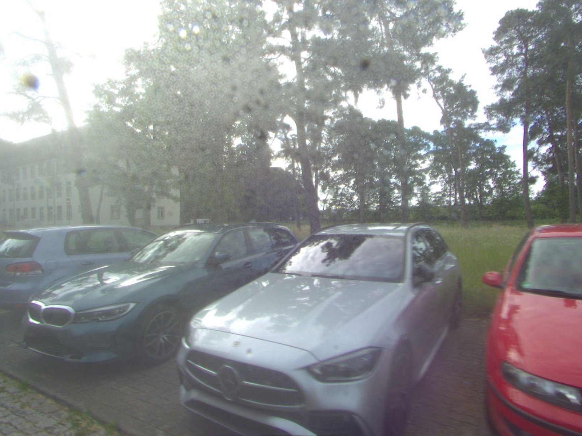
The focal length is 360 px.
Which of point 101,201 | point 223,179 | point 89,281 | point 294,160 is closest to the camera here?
point 89,281

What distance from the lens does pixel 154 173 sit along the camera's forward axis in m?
28.2

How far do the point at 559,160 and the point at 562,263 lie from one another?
1857 inches

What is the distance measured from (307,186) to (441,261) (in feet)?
26.8

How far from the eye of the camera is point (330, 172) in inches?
544

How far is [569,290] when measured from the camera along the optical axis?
3.58 metres

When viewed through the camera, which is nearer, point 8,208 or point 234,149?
point 234,149

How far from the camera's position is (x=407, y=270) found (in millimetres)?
3218

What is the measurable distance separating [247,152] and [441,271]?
2023cm

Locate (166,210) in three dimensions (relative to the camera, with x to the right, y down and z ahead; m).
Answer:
(-22.36, -1.34, 64.92)

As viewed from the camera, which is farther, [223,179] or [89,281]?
[223,179]

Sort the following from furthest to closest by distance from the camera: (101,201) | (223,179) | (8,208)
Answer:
(8,208) → (101,201) → (223,179)

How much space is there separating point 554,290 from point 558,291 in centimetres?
3

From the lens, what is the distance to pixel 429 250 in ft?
13.6

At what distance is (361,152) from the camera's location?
12.8 m

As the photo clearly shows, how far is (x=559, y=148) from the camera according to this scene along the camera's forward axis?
1675 inches

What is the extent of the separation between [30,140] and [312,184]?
2058 centimetres

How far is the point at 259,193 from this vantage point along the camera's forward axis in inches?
398

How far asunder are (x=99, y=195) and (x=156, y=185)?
86.9 feet

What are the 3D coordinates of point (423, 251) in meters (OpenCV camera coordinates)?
(1.48, 0.36, 3.95)

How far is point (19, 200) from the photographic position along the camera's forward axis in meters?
66.4

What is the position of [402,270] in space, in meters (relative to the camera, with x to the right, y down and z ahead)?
(1.04, 0.47, 3.28)
